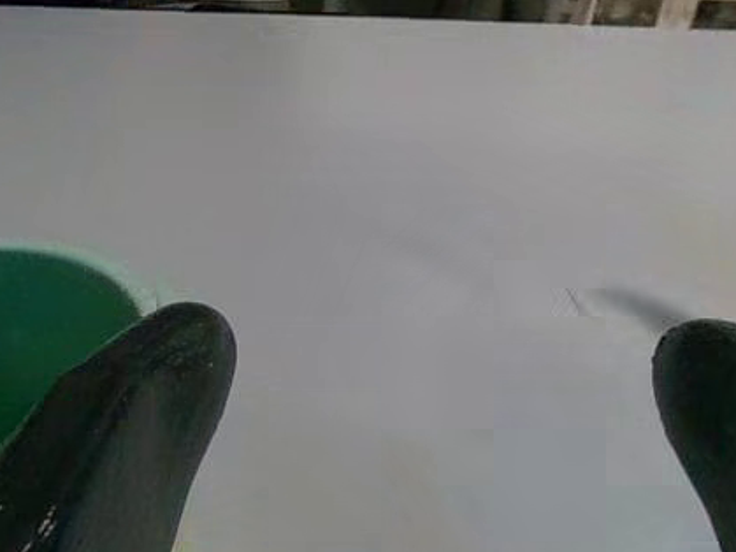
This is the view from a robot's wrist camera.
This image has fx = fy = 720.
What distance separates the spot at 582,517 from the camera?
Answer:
roughly 219 mm
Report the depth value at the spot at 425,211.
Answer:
roughly 372 mm
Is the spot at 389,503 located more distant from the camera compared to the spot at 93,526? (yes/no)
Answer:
yes
